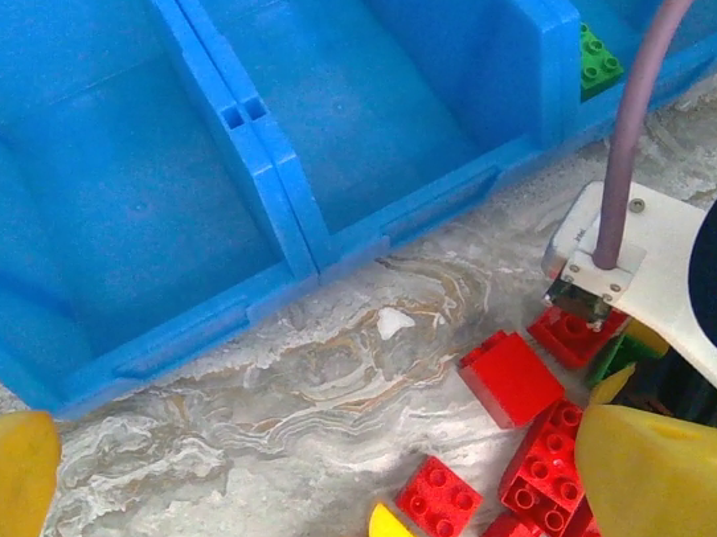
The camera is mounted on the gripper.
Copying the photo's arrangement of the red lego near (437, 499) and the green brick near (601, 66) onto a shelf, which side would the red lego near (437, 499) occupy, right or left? left
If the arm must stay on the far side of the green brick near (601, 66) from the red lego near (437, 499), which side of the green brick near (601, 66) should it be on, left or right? right
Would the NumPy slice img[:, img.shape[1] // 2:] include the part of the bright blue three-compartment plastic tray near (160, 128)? no
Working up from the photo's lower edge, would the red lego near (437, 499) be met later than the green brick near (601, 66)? no
